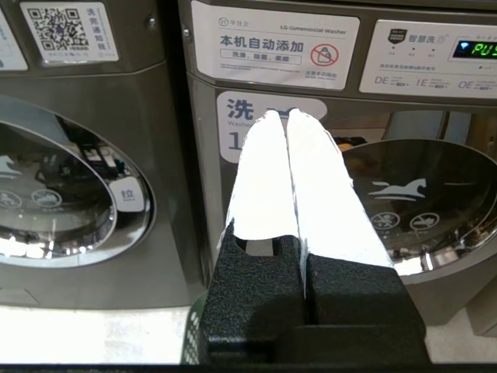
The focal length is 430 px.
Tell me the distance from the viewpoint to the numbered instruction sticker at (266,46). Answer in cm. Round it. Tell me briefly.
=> The camera sees the numbered instruction sticker at (266,46) at a depth of 50 cm.
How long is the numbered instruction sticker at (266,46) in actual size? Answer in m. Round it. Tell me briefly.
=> The longest side of the numbered instruction sticker at (266,46) is approximately 0.19 m.
